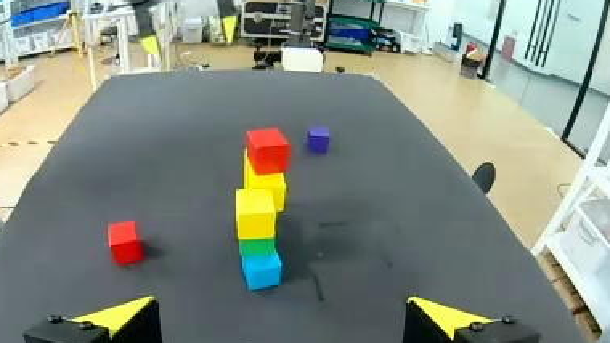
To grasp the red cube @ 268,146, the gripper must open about 3.6 centimetres.
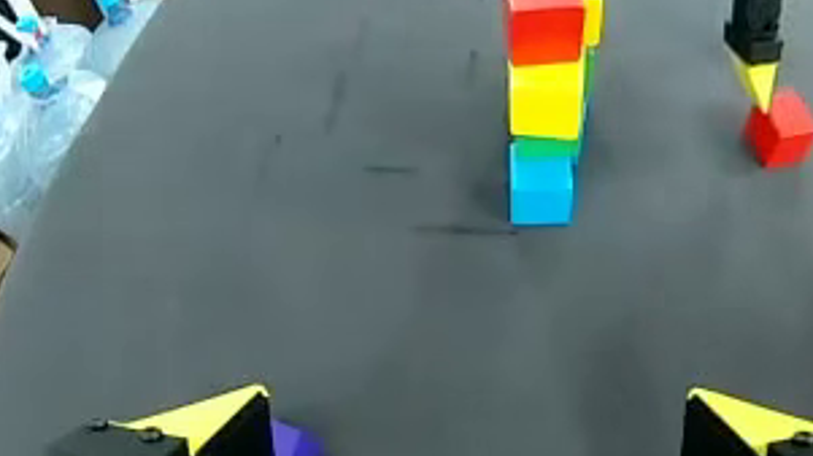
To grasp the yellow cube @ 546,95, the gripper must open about 3.0 centimetres.
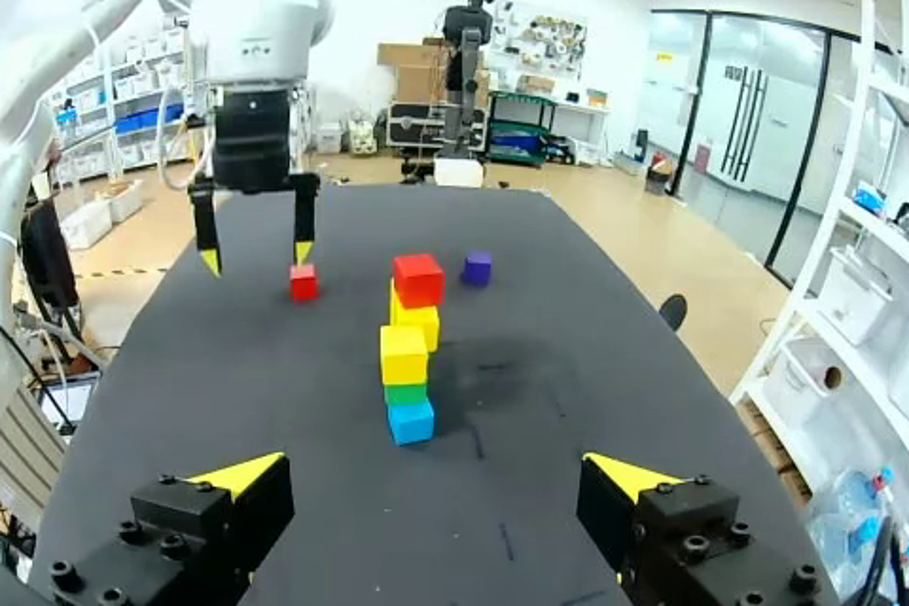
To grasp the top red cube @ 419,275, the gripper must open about 3.6 centimetres.
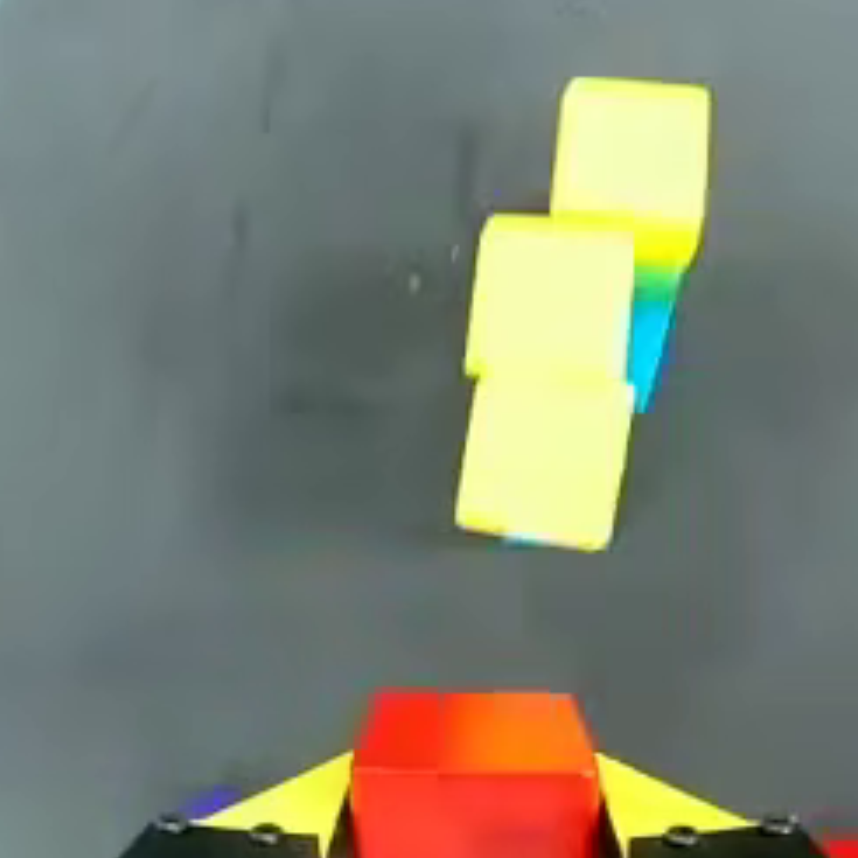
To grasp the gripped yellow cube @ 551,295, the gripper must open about 3.1 centimetres.
